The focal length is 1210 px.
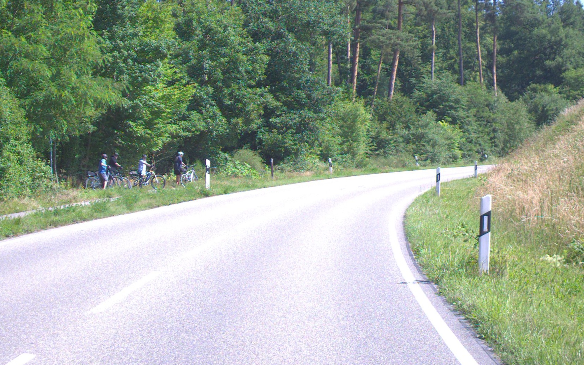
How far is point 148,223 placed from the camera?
23841 mm

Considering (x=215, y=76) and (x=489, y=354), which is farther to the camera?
(x=215, y=76)

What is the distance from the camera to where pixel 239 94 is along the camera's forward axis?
225 ft

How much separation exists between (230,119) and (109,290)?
53.7 metres

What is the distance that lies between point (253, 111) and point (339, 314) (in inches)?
2287

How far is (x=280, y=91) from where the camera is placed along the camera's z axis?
71206mm

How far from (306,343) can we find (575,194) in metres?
15.2

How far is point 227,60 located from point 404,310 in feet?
199

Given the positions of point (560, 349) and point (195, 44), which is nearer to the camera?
point (560, 349)

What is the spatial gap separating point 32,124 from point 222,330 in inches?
1098

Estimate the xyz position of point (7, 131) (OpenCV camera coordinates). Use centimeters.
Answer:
(-814, -144, 3457)

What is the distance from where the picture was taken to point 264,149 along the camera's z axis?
76007mm

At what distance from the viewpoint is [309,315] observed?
1124cm

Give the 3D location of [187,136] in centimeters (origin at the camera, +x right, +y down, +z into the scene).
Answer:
(-564, -245, 6525)

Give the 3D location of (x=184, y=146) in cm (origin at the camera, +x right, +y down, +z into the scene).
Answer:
(-579, -194, 6561)

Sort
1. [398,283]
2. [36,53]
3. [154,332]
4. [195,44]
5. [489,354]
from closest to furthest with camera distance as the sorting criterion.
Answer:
[489,354]
[154,332]
[398,283]
[36,53]
[195,44]

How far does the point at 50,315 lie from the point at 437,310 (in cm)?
369

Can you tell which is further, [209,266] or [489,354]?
[209,266]

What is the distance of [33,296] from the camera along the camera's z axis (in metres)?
12.1

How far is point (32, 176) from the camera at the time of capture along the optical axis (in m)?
36.3

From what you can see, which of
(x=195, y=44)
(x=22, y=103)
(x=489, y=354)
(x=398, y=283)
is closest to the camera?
(x=489, y=354)

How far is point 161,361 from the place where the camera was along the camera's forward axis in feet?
28.7

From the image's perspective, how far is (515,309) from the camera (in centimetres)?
1030
